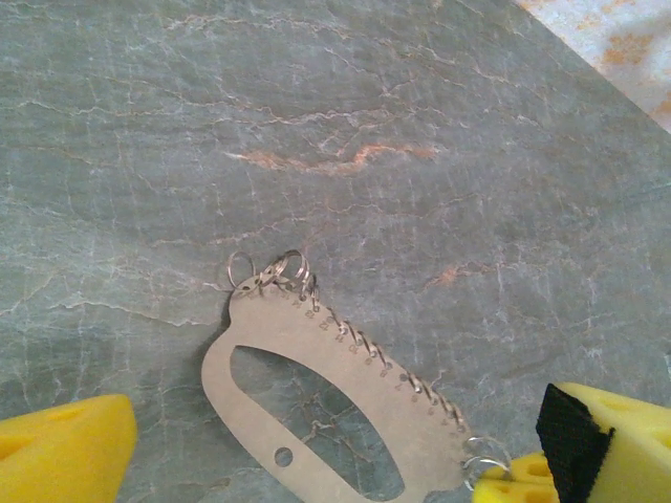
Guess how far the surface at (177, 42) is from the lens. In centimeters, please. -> 24.2 cm
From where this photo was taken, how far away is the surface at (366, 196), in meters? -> 0.293 m
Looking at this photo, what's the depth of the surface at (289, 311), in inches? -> 9.0 in
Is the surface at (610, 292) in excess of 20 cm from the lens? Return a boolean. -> True
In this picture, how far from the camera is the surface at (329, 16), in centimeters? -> 30.9 cm
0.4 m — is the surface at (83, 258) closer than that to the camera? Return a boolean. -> True
